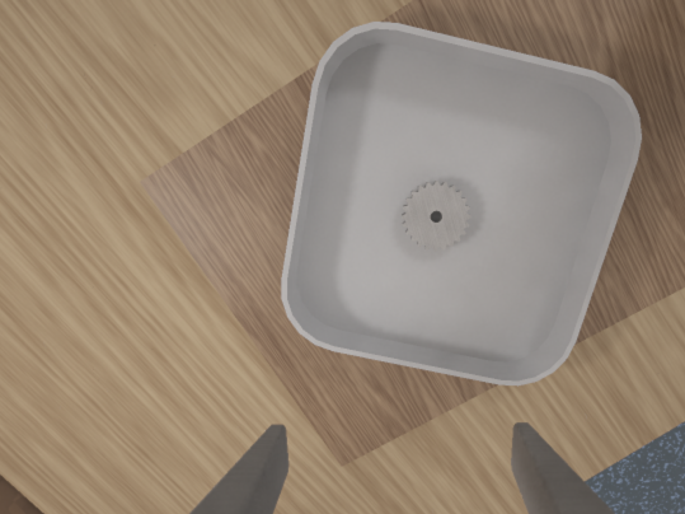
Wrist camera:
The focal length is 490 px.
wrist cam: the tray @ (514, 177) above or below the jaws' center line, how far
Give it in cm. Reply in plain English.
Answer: Approximately 6.5cm up.
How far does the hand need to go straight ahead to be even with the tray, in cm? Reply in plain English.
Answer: Close to 27.6cm.
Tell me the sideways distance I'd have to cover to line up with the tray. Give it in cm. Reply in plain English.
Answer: Should be 9.0cm right.
